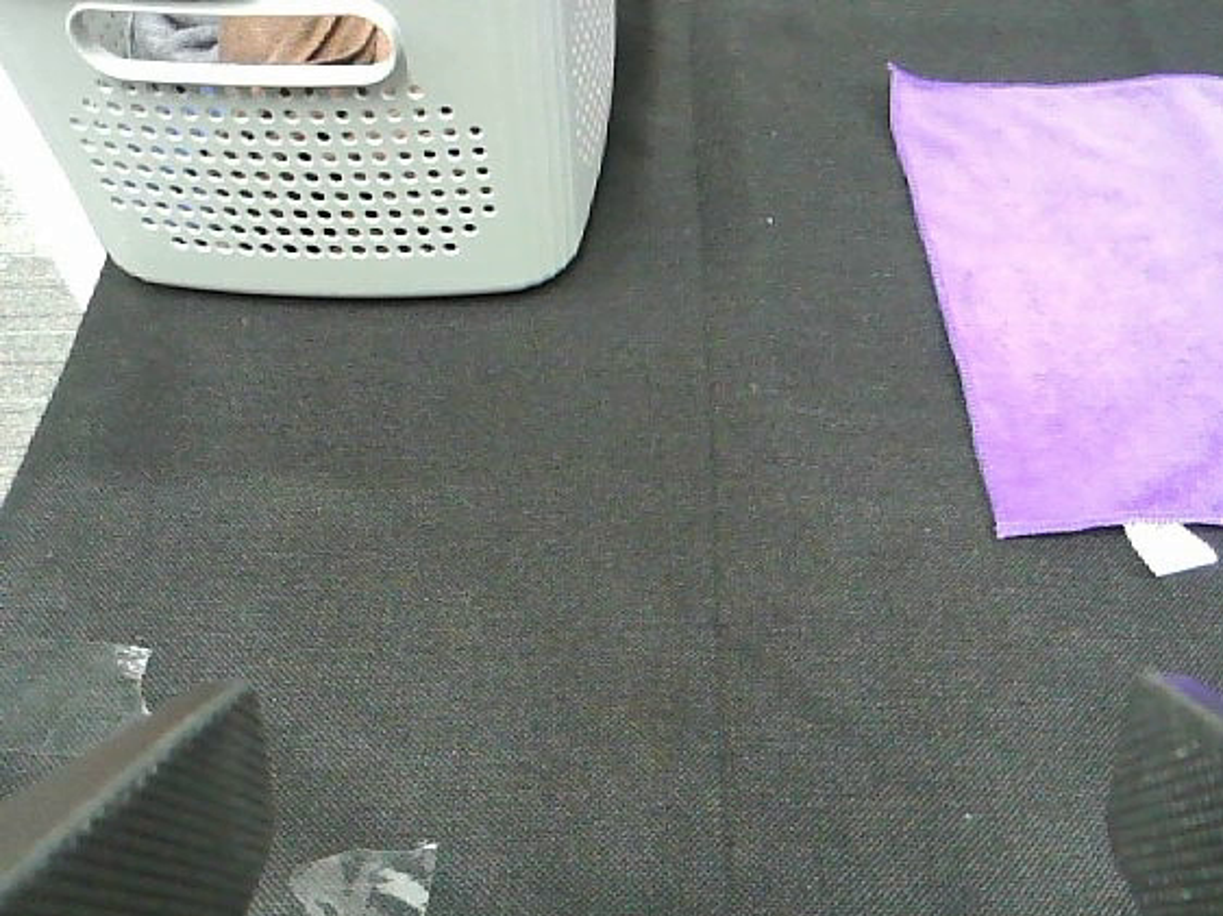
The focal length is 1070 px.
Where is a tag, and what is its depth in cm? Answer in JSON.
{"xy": [1171, 549], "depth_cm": 40.4}
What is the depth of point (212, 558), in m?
0.40
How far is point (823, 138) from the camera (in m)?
0.56
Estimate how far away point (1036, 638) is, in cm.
37.8
